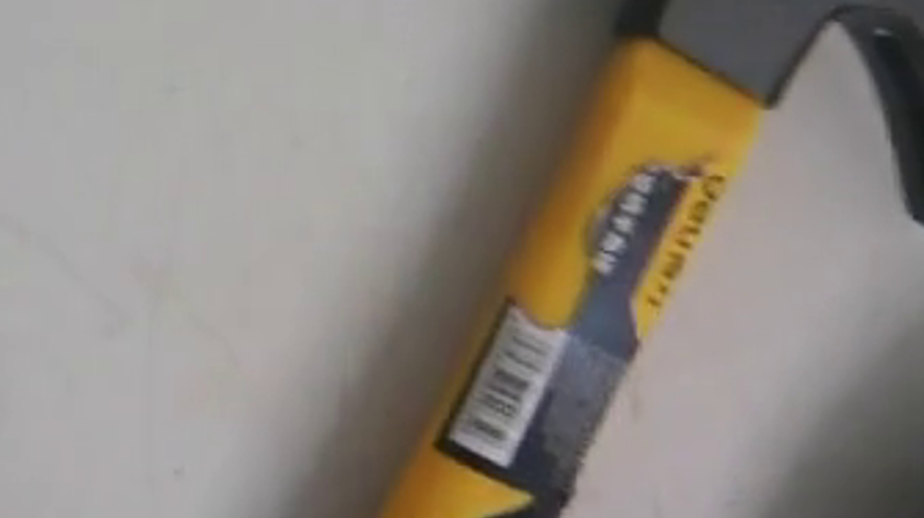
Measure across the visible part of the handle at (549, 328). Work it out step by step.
Actual size: about 2.2 cm
Opposite edges: (498, 303), (623, 366)
Size in pixels = sqrt((623 - 498)^2 + (366 - 303)^2) = 140 px
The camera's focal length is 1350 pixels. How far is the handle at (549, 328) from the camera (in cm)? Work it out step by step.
Depth = focal length * actual size / size in pixels = 1350 * 2.2 / 140 = 21.2 cm
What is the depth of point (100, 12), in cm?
20.4
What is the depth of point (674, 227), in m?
0.21
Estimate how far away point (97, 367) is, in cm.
21.4
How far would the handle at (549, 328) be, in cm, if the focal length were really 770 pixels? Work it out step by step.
Depth = focal length * actual size / size in pixels = 770 * 2.2 / 140 = 12.1 cm
